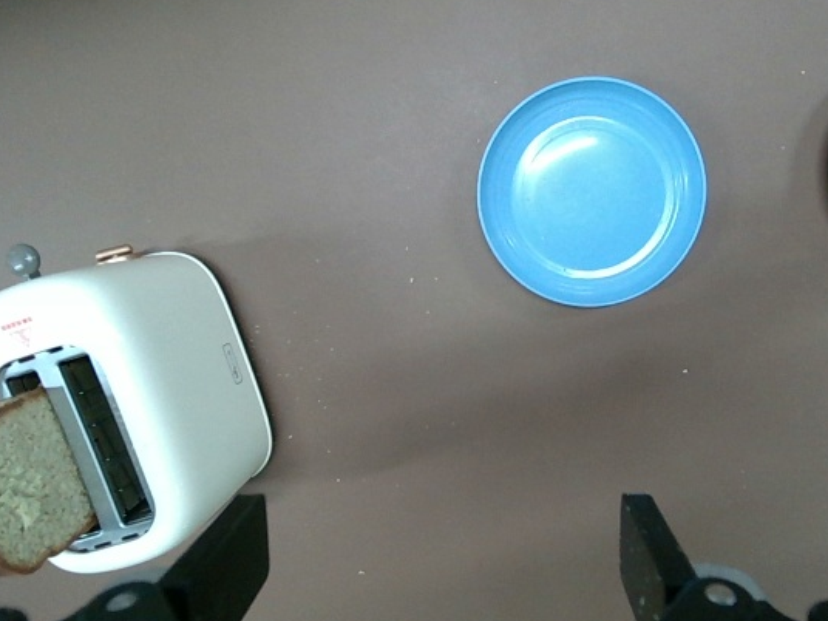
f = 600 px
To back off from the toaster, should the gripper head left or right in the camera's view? right
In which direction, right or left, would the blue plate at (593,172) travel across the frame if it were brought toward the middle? left
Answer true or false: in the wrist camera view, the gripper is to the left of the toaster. false
